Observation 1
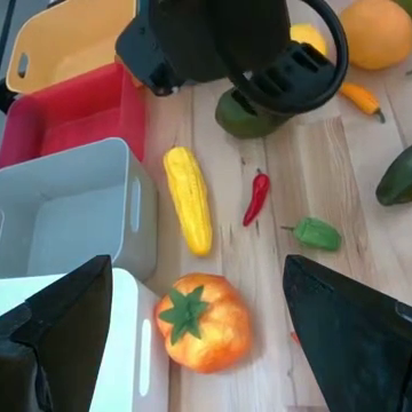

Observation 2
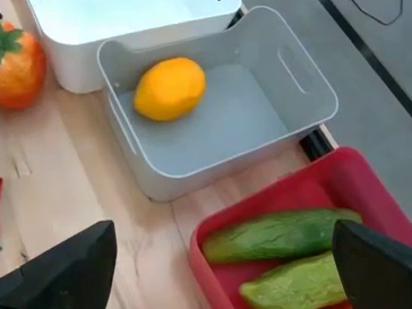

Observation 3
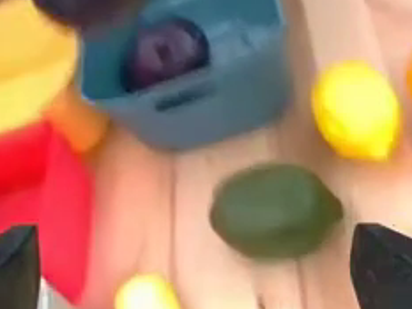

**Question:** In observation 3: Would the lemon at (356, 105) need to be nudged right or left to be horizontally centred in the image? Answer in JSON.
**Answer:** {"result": "left"}

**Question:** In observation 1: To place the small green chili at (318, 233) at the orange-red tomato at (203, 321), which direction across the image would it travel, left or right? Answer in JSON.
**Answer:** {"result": "left"}

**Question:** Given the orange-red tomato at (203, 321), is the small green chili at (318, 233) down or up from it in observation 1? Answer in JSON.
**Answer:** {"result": "up"}

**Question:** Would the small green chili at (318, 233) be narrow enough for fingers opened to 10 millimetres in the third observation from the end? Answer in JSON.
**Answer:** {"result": false}

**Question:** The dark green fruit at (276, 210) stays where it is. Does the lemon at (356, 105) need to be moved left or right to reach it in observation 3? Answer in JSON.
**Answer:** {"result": "left"}

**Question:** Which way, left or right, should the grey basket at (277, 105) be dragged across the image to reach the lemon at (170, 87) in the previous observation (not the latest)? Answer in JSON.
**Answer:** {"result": "left"}

